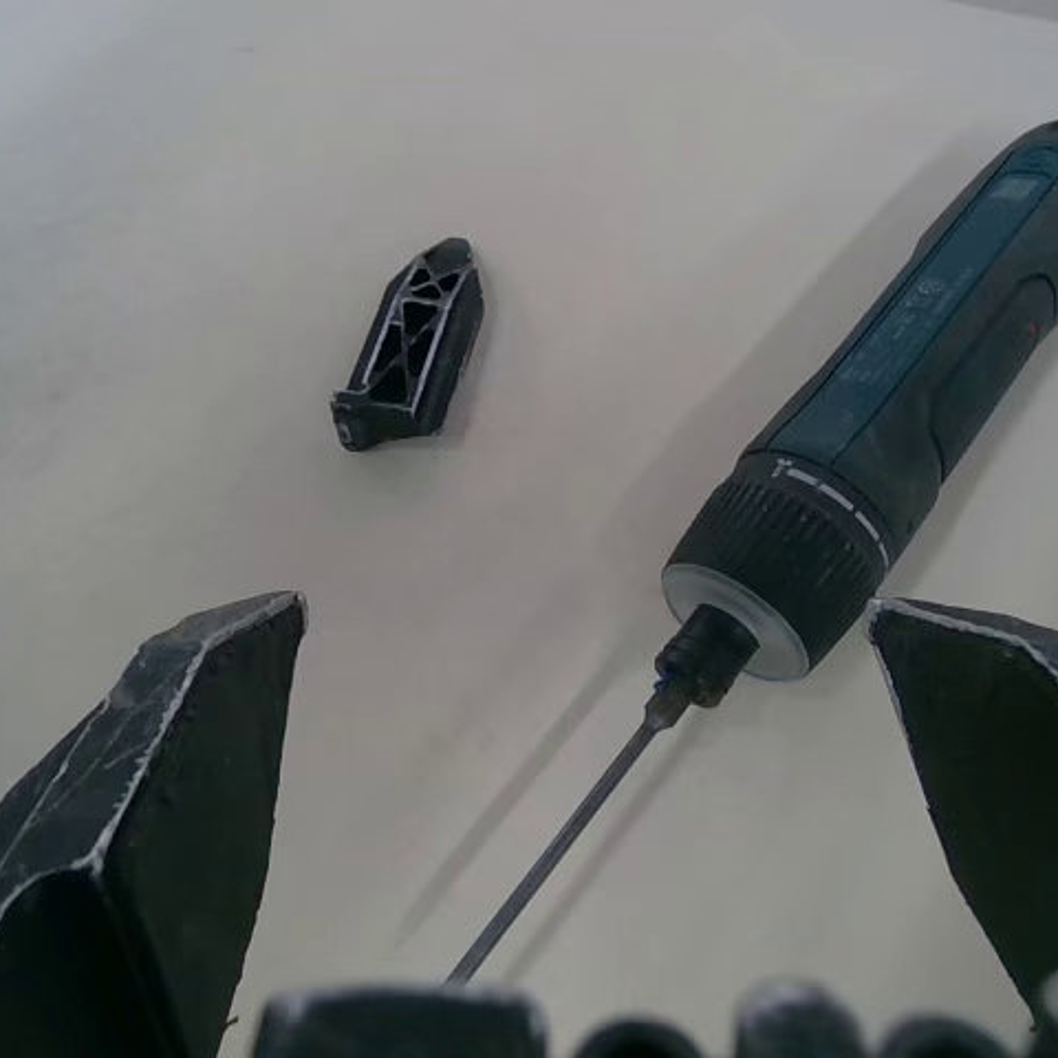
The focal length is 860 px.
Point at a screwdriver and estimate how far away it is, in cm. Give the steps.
Position in the image: (796, 538)
Endpoints: (707, 504), (861, 610)
Size in pixels = sqrt((861 - 707)**2 + (610 - 504)**2) = 187 px
True size ~ 3.4 cm
Distance = focal length * true size / size in pixels = 860 * 3.4 / 187 = 15.6 cm
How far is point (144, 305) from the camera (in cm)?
23.6
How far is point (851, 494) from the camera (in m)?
0.159
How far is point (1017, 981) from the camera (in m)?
0.077
